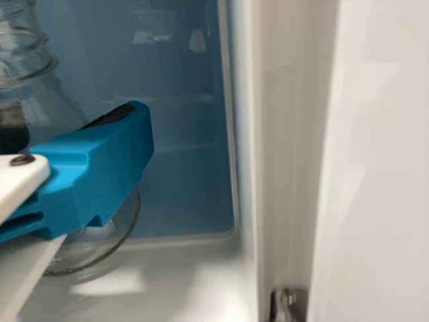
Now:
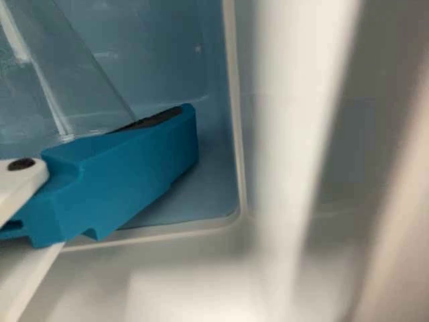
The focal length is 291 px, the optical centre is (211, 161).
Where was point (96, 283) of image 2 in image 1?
[128, 275]
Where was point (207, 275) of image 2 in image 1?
[207, 270]
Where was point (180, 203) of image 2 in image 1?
[189, 222]
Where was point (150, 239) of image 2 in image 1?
[166, 246]
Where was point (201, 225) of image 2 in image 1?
[204, 237]
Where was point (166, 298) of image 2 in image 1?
[177, 284]
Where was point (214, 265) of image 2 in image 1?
[212, 264]
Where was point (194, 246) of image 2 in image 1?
[198, 252]
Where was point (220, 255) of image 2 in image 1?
[216, 257]
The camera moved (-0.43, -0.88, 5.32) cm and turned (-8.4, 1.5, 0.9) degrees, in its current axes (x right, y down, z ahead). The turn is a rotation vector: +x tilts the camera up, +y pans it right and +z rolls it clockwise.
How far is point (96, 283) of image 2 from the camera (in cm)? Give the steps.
In image 1: (128, 275)
Lens distortion: small
Without the rotation = (128, 275) rotated by (8.4, -1.5, -0.9) degrees = (125, 230)
Parallax in y = 230 - 283 = -53 px
Pixels from centre = 230 - 161 = 69 px
Depth = (focal length * move down - pixels from centre * move ahead) / parallax = (291 * (-0.88) - 69 * 5.32) / (-53) = (-256.08 - 367.08) / (-53) = -623.16 / (-53) = 11.8 cm
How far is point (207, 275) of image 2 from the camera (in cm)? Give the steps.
In image 1: (207, 270)
Lens distortion: small
Without the rotation = (207, 270) rotated by (8.4, -1.5, -0.9) degrees = (201, 224)
Parallax in y = 224 - 275 = -51 px
Pixels from centre = 224 - 161 = 63 px
Depth = (focal length * move down - pixels from centre * move ahead) / parallax = (291 * (-0.88) - 63 * 5.32) / (-51) = (-256.08 - 335.16) / (-51) = -591.24 / (-51) = 11.6 cm
